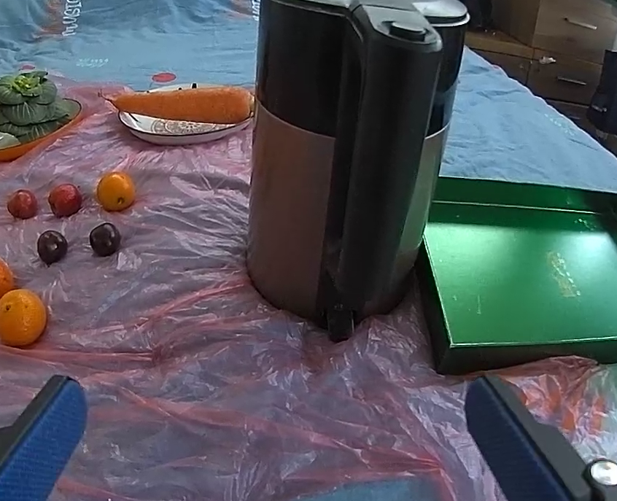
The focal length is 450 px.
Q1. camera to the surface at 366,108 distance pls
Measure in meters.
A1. 0.180 meters

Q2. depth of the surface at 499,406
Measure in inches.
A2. 3.7 inches

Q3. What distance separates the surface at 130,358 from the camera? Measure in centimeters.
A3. 29.4 centimeters

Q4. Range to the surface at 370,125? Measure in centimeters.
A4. 18.2 centimeters

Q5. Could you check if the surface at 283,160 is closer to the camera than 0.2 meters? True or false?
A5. false

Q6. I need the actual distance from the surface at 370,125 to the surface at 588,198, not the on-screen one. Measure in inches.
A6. 16.5 inches

